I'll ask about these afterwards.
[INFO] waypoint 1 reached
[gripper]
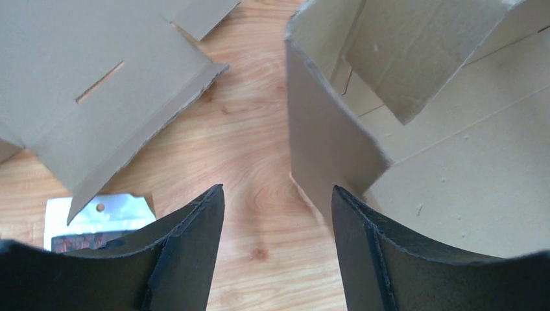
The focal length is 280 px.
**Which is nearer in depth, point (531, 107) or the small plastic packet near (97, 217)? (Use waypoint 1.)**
The small plastic packet near (97, 217)

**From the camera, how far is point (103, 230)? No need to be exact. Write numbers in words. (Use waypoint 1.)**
Two hundred fifty-two millimetres

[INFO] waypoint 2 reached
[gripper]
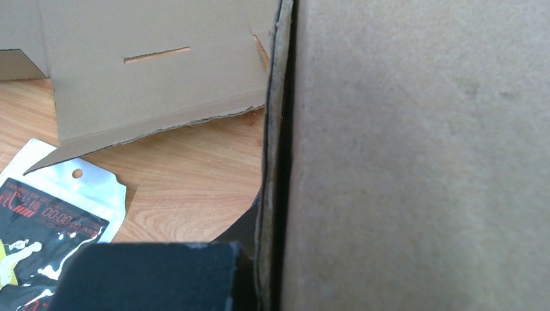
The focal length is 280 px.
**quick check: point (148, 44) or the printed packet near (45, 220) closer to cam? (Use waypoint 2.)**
The printed packet near (45, 220)

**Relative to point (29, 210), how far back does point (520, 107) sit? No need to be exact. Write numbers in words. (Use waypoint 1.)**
Thirty-nine millimetres

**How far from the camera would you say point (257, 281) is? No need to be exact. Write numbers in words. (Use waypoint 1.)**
Two hundred fifty-six millimetres

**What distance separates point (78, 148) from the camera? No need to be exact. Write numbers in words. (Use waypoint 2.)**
One hundred ninety-five millimetres

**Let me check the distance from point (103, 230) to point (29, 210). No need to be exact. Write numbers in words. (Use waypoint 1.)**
Seventy-one millimetres

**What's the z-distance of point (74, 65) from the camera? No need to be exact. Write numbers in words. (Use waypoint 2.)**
Two hundred forty-two millimetres

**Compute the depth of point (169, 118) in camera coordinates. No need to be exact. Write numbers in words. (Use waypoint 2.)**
Two hundred thirty-six millimetres

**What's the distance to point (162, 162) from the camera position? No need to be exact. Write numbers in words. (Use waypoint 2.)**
Two hundred twenty-eight millimetres

